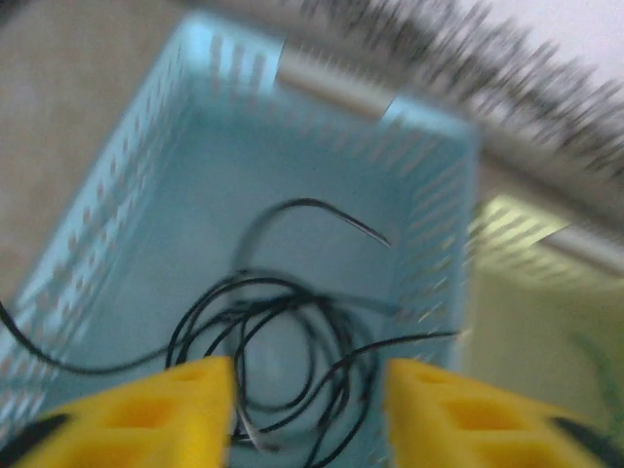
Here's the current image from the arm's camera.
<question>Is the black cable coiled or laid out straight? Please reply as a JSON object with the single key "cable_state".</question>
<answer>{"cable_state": "coiled"}</answer>
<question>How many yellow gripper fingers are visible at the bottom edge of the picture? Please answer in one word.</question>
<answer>Two</answer>
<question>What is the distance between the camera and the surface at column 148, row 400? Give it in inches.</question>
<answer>2.8</answer>
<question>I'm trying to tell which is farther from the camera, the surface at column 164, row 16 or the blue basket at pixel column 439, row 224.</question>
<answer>surface at column 164, row 16</answer>
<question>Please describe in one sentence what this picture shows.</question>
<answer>A light blue plastic basket holding a loosely coiled black cable is seen from above, with yellow gripper fingers in the foreground and part of a yellowish basket to the right.</answer>
